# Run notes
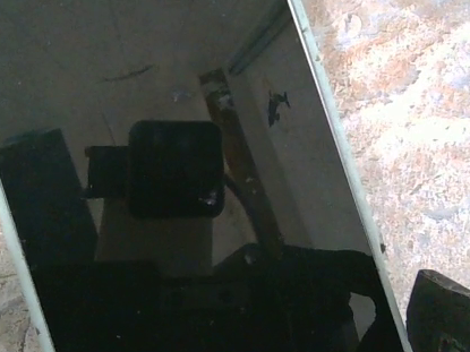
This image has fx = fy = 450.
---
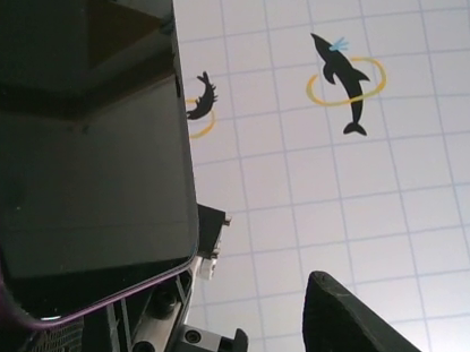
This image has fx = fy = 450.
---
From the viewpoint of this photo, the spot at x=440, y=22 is 784 millimetres away.
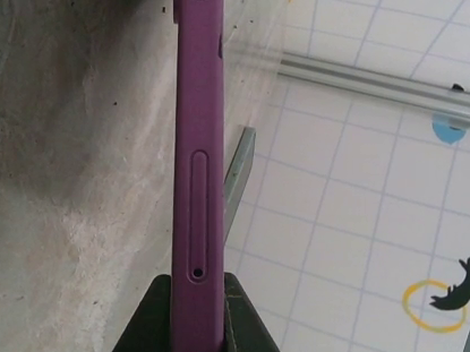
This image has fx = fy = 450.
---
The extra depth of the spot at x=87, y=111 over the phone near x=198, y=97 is 41 millimetres.
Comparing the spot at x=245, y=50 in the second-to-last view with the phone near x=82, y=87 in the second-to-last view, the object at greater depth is the spot at x=245, y=50 in the second-to-last view.
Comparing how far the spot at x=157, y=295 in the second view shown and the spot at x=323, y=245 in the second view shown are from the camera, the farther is the spot at x=323, y=245 in the second view shown.
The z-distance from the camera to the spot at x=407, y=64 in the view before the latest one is 770 millimetres.
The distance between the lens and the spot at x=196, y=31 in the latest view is 78 millimetres.
